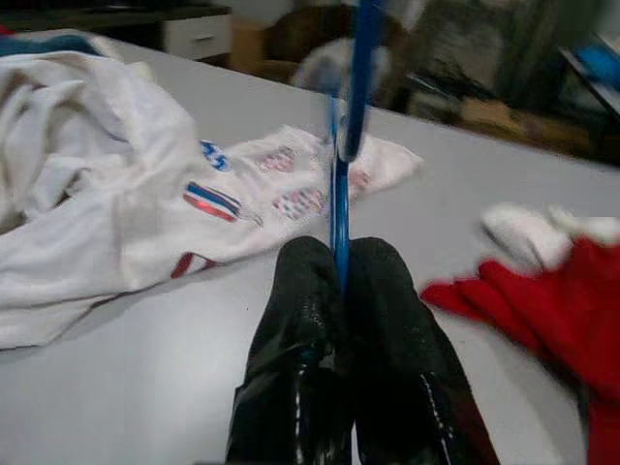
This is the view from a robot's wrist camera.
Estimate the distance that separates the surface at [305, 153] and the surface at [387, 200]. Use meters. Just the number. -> 0.110
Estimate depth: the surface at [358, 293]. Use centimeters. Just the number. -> 7.4
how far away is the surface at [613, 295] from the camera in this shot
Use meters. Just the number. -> 0.284
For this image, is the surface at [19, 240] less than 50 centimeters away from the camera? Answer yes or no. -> Yes.
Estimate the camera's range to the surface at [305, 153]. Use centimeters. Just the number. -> 46.1
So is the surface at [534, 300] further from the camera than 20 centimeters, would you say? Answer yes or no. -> Yes.
